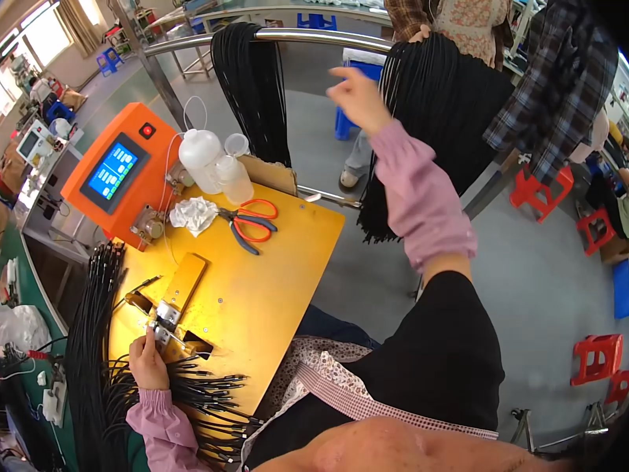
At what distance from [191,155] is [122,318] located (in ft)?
1.207

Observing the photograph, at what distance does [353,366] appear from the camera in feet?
0.780

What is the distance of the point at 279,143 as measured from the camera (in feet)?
2.663

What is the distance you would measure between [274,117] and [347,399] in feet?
2.597

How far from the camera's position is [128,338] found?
350mm

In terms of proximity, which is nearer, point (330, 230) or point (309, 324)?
point (330, 230)

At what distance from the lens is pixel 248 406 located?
31.1 cm

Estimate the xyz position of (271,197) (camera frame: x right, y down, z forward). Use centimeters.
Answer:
(-8.4, -7.5, 46.6)

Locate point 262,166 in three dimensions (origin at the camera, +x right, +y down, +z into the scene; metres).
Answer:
(-0.095, -0.127, 0.426)

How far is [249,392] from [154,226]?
1.144 feet

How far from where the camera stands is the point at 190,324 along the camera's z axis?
36.5 centimetres

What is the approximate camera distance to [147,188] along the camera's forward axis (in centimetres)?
38.0

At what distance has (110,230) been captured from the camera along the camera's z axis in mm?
324

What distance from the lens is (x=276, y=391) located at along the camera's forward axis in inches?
17.10

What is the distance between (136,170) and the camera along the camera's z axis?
0.348m

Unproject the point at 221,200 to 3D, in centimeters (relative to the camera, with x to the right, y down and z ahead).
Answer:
(-18.6, -7.2, 46.0)

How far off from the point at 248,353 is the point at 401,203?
32.0cm

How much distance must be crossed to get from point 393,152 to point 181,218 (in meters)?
0.402

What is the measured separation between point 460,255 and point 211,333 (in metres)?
0.414
